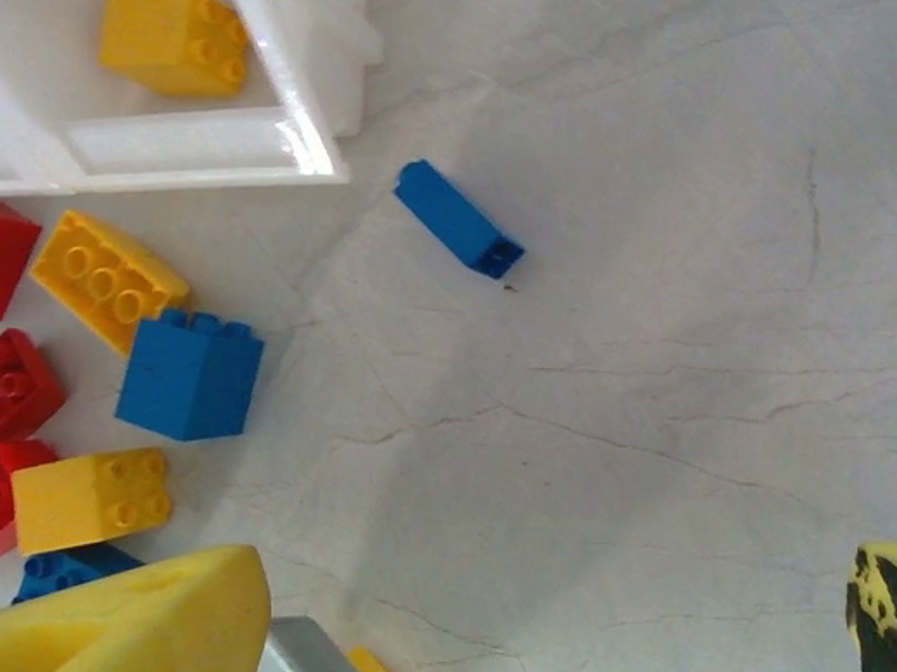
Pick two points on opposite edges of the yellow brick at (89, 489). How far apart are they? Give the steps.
Real span ≈ 3.1 cm
Edge pixels: (83, 456), (99, 540)
Span in pixels = √((99 - 83)² + (540 - 456)²) = 86 px
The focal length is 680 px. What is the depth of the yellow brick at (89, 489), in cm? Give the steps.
Depth = focal length × real span / span in pixels = 680 × 3.1 / 86 = 24.5 cm
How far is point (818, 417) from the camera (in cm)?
21.6
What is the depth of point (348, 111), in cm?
25.0
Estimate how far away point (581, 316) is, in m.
0.237
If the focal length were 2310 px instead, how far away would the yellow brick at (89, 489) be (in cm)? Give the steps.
Depth = focal length × real span / span in pixels = 2310 × 3.1 / 86 = 83.3 cm
